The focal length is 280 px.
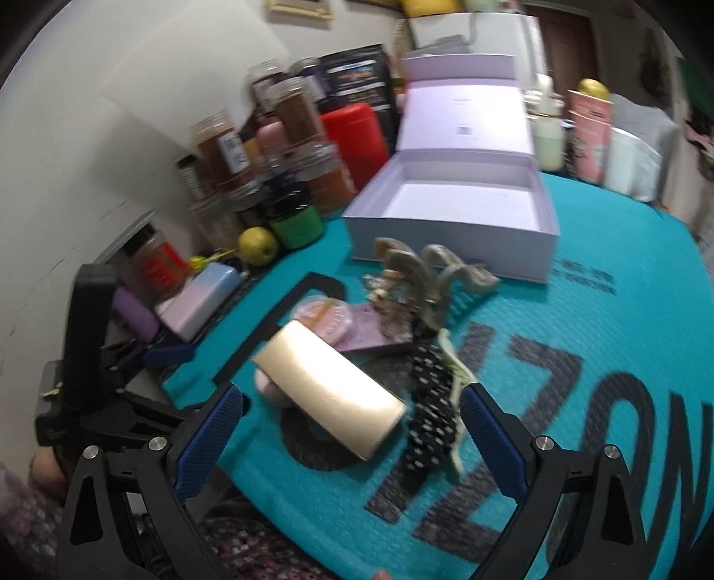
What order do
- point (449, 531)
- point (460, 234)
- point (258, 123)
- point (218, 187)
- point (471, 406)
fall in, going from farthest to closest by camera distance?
point (258, 123) > point (218, 187) > point (460, 234) > point (449, 531) > point (471, 406)

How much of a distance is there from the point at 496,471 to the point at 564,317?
196 mm

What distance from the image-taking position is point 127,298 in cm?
29.8

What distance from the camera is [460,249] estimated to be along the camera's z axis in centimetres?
25.0

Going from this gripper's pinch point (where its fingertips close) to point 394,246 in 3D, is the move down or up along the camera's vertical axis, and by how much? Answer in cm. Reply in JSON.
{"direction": "up", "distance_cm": 7.6}

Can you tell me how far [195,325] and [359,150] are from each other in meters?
0.352

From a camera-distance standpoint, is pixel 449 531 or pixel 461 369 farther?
pixel 461 369

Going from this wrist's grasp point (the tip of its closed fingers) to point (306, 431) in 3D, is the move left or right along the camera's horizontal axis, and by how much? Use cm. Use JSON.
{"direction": "left", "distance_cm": 3.6}

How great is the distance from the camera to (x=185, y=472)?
60 millimetres

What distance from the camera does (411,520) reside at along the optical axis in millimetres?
132

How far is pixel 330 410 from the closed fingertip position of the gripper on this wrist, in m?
0.042

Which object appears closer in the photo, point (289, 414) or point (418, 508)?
point (418, 508)

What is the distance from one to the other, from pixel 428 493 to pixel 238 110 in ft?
1.729

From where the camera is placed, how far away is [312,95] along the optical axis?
361 mm

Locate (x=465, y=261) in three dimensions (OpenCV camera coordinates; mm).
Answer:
(114, -43, 257)

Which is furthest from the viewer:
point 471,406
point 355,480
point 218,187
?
point 218,187

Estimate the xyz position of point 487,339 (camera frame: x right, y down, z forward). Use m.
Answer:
(0.113, 0.029, 0.208)

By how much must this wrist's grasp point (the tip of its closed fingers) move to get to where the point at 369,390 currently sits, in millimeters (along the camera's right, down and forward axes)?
(10, 16, 34)

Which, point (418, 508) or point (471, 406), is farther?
point (418, 508)

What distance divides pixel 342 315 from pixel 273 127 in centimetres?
34.6

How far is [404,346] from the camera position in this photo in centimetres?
21.7

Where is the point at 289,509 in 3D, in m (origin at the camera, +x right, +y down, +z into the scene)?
(-0.044, 0.147, 0.154)

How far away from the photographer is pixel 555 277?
22.6 cm

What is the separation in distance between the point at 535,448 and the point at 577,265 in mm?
269

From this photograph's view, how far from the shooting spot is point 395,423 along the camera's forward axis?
15.2 centimetres

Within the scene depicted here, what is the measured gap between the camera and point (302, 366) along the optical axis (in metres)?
0.173

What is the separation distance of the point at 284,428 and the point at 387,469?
87mm
